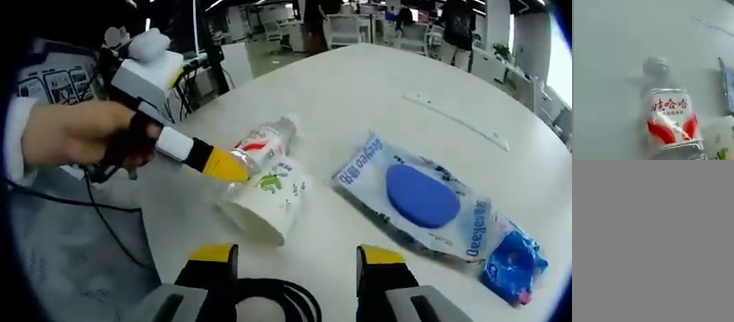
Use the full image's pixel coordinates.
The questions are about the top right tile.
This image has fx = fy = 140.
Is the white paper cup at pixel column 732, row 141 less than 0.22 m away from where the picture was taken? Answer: Yes
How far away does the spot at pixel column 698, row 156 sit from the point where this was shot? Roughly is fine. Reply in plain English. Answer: From the viewpoint of this photo, the spot at pixel column 698, row 156 is 0.10 m away.
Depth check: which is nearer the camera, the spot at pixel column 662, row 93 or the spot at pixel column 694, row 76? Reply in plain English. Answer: Checking the spot at pixel column 662, row 93 against the spot at pixel column 694, row 76, the one with less depth is the spot at pixel column 662, row 93.
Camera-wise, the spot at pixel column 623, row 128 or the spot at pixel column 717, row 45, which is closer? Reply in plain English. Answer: Of the spot at pixel column 623, row 128 and the spot at pixel column 717, row 45, the lower depth value goes to the spot at pixel column 623, row 128.
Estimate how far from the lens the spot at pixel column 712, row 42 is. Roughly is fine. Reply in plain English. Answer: The distance from the camera to the spot at pixel column 712, row 42 is 0.33 m.
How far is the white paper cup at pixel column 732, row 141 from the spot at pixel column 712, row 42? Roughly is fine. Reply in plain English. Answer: The white paper cup at pixel column 732, row 141 and the spot at pixel column 712, row 42 sit about 0.28 m from each other.
